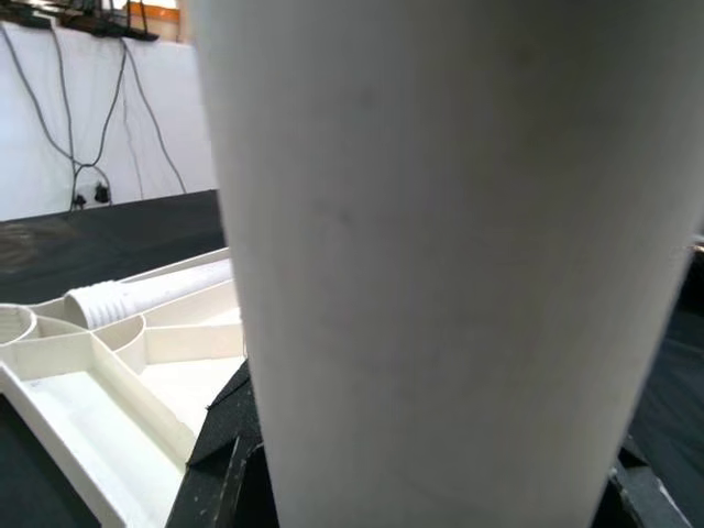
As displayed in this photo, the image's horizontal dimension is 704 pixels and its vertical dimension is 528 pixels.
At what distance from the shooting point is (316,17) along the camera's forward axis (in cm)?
4.2

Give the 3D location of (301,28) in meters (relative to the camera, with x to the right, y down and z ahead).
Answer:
(-0.005, -0.022, 0.043)

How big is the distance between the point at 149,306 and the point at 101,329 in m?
0.046

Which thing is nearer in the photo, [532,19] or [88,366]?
[532,19]

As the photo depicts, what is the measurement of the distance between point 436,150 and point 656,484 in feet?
0.190

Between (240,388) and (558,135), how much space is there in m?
0.063

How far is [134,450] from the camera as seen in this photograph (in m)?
0.262

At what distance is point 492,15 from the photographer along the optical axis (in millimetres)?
41

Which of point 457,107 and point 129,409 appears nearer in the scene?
point 457,107

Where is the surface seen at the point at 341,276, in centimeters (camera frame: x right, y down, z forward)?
(-0.1, 0.2, 5.0)

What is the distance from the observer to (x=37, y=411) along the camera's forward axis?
0.258 meters

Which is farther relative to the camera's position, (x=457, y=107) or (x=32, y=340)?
(x=32, y=340)

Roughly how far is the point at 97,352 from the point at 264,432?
29.4 cm

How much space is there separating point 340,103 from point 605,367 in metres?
0.043

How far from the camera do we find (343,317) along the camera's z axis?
5.2 cm

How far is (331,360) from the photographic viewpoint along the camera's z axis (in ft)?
0.181

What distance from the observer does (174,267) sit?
39.3 cm

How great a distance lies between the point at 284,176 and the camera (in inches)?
1.90

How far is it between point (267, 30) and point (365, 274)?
2.7 cm

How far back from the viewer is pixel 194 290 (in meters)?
0.382

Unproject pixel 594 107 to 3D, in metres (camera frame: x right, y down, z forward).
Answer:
(0.023, -0.015, 0.042)
